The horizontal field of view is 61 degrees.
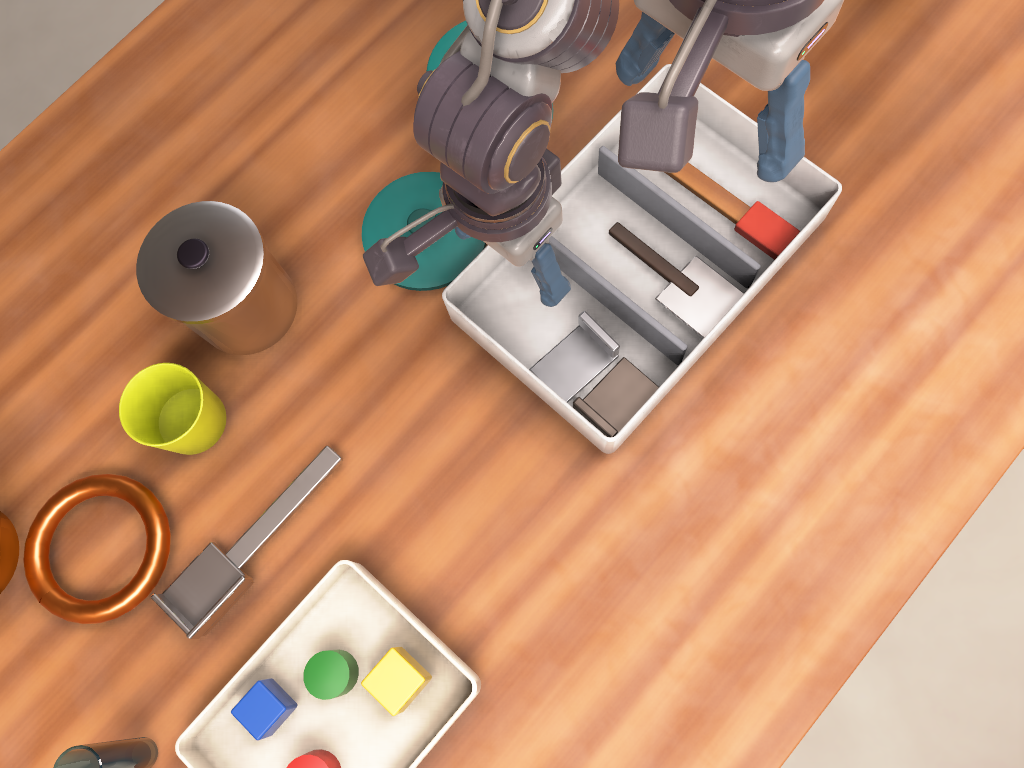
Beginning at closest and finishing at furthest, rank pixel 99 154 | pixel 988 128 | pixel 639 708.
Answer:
pixel 639 708, pixel 988 128, pixel 99 154

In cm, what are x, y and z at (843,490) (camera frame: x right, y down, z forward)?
(25.5, 8.2, 66.3)

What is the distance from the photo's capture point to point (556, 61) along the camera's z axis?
0.45 metres

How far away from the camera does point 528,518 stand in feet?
2.21

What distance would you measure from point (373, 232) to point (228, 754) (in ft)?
1.41

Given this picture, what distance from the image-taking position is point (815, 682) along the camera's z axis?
2.058ft

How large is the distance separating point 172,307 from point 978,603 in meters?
1.31

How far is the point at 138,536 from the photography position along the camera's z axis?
27.28 inches

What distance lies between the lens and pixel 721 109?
2.345ft

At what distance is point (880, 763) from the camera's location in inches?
52.38

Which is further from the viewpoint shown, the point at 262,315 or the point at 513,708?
the point at 262,315

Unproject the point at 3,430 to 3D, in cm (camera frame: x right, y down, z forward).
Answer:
(-42.9, 3.9, 72.6)

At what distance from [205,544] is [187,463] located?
6.9 cm

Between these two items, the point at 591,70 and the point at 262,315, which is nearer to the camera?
the point at 262,315

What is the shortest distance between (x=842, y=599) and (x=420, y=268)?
1.390ft

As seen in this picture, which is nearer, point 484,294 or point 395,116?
point 484,294

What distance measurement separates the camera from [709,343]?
68.0cm

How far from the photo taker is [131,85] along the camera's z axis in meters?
0.81

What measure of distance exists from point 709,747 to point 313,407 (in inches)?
15.80

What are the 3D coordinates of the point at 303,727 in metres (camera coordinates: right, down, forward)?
(-0.155, 0.255, 0.640)

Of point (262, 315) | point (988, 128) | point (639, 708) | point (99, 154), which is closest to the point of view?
point (639, 708)

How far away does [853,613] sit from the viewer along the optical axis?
638 millimetres

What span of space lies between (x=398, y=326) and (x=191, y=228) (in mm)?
178
